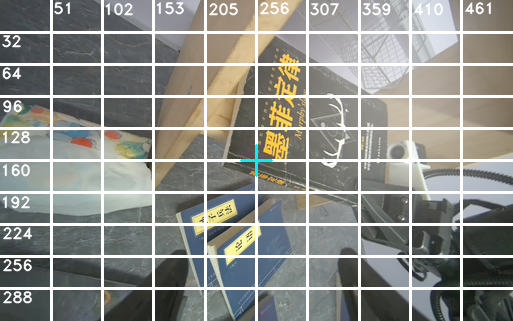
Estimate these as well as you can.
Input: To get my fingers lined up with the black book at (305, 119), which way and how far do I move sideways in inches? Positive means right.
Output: +2.1
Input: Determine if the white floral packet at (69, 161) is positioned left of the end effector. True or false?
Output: True
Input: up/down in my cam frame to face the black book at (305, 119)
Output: up
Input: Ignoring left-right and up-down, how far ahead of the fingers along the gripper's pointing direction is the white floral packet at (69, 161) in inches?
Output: 4.9
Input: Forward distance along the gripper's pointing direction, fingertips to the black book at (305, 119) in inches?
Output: 5.2
